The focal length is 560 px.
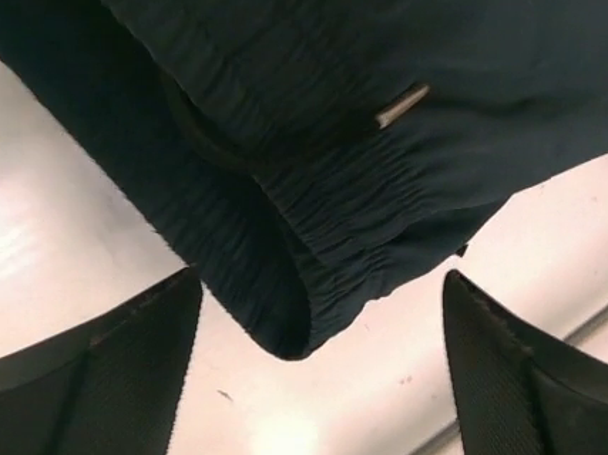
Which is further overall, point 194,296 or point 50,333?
point 50,333

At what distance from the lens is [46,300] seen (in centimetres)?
20.4

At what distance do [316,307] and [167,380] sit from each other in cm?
6.9

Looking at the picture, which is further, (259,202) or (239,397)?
(239,397)

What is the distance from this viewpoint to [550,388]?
72 millimetres

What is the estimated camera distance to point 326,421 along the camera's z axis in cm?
32.0

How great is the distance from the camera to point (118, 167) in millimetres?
163

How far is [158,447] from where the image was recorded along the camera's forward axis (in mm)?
119

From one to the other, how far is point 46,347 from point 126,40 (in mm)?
93

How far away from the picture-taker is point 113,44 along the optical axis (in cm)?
15.4

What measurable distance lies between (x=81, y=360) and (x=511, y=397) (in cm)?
6.7

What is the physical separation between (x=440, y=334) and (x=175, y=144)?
218 mm

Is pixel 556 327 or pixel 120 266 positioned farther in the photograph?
pixel 556 327

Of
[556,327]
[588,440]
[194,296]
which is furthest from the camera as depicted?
[556,327]

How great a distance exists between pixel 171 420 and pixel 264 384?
15.5 cm

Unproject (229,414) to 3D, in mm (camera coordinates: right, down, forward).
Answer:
(-36, 92, 279)

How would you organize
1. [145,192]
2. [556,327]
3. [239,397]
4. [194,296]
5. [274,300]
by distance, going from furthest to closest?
1. [556,327]
2. [239,397]
3. [274,300]
4. [145,192]
5. [194,296]

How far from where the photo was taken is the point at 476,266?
12.21 inches

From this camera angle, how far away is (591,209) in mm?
335

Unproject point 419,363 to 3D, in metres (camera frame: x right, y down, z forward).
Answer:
(0.069, 0.081, 0.333)

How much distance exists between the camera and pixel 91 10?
14.8 cm

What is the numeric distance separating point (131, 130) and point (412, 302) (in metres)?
0.19

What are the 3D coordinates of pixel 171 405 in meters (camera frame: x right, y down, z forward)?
(-0.029, 0.040, 0.127)
